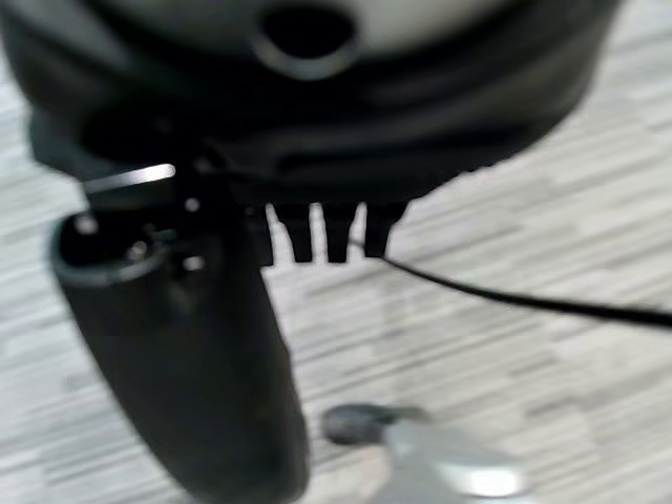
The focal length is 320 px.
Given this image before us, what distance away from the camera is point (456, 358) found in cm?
55.4

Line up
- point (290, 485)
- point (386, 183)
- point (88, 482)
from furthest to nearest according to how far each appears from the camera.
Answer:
1. point (88, 482)
2. point (290, 485)
3. point (386, 183)

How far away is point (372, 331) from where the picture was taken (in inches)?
22.14

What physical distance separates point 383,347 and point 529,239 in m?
0.346

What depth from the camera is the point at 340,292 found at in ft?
1.880

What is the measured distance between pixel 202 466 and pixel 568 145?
2.621ft

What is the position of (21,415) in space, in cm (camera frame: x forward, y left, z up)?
(54.3, 54.8, -26.7)

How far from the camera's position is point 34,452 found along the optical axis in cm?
53.2

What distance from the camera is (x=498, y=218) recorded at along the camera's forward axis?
24.12 inches

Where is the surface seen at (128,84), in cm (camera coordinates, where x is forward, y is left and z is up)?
(4.4, 2.9, 2.5)

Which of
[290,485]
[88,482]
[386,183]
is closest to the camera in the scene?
[386,183]

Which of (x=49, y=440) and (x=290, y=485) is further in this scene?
(x=49, y=440)

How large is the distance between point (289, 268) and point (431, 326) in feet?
0.901

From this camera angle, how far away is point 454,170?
0.207 ft

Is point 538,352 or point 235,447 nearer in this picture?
point 235,447

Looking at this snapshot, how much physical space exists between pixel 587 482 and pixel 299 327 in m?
0.552

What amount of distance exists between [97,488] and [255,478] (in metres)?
0.657

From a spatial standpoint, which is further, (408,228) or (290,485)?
(408,228)

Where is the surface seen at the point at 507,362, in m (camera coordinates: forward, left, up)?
(0.552, -0.299, -0.174)

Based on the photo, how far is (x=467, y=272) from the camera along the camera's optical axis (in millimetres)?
597

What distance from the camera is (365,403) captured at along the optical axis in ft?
1.770

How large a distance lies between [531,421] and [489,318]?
7.23 inches

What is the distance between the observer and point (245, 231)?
0.066m
